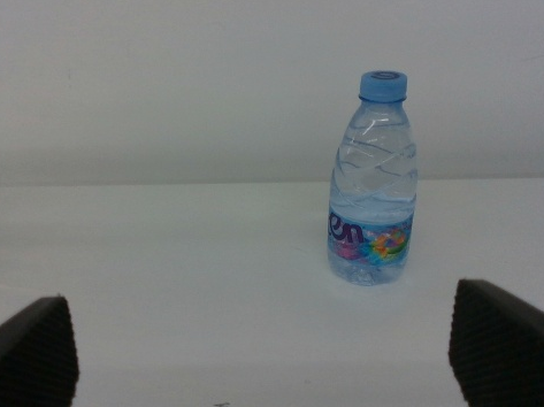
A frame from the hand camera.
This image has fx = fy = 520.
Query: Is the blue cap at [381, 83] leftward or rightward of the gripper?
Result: right
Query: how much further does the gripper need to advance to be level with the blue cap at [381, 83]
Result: 26.3 cm
